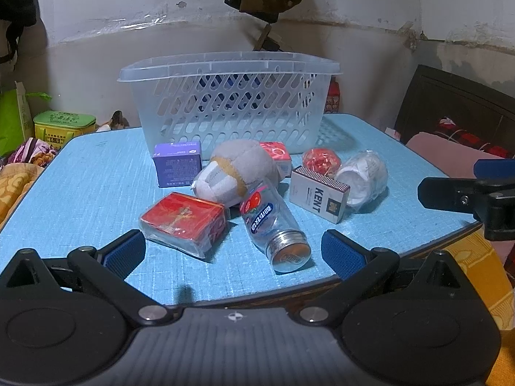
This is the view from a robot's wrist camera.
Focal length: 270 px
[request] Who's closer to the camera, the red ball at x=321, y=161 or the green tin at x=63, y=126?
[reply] I'd say the red ball.
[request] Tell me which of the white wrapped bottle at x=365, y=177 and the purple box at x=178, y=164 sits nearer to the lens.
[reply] Going with the white wrapped bottle.
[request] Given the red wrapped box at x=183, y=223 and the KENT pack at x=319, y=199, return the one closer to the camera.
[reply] Pretty sure it's the red wrapped box.
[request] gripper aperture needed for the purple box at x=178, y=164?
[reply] Around 0.051 m, I'd say.
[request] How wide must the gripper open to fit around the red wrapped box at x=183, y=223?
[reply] 0.065 m or so.
